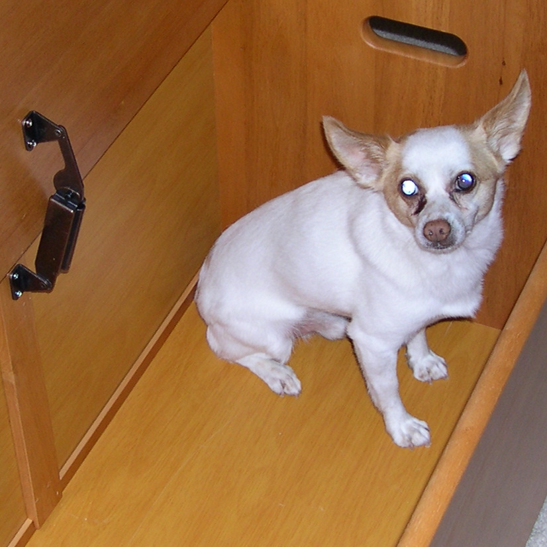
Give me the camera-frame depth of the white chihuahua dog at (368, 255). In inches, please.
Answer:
66.4 inches
